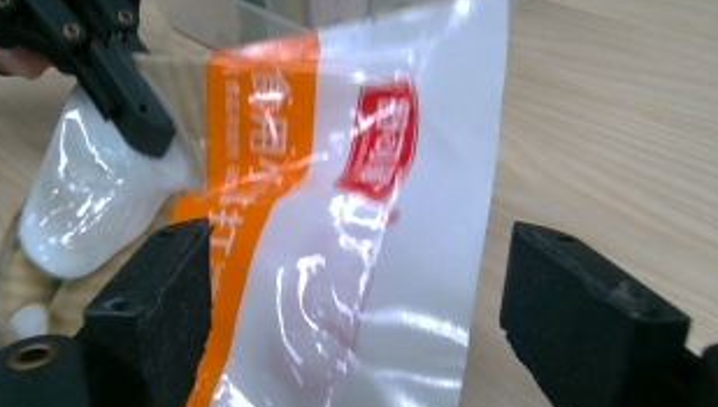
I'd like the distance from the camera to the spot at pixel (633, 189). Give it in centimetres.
24.1 centimetres
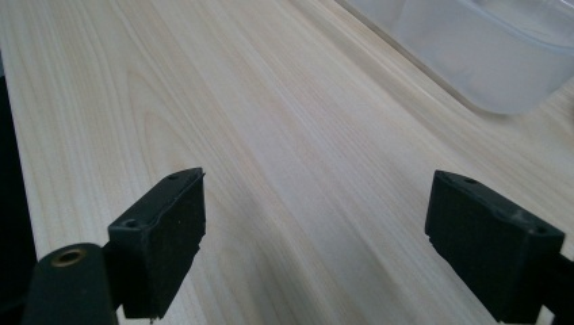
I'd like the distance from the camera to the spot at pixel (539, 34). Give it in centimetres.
19.8 centimetres
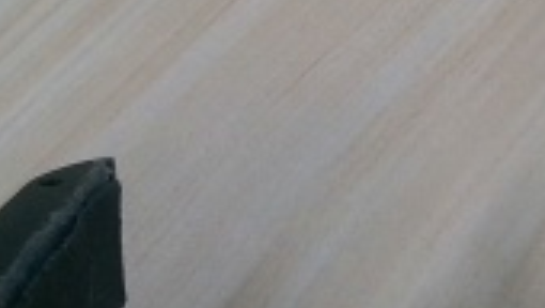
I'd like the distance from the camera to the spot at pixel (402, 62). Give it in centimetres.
15.4 centimetres
